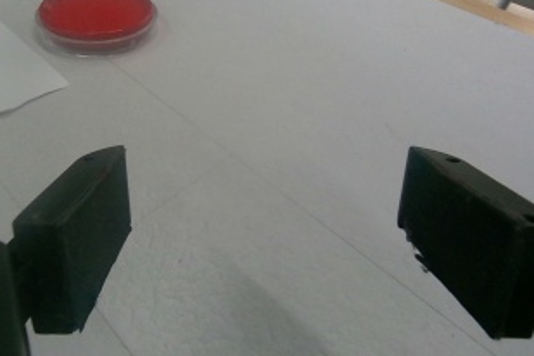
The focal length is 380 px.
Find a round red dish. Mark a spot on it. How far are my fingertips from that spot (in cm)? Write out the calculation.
Where the fingertips would meet: at (260, 170), depth ≈ 11.2 cm
Round red dish: at (92, 14), depth ≈ 25.3 cm
Forward = object depth - fingertip depth = 25.3 - 11.2 = 14.1 cm
Right of the fingertips ≈ -10.2 cm
Down from the fingertips ≈ -9.7 cm
Straight-line distance = √(forward² + right² + down²) = √(14.1² + (-10.2)² + (-9.7)²) = 19.9 cm
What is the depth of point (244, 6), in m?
0.309
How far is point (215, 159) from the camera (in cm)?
18.9
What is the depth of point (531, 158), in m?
0.215
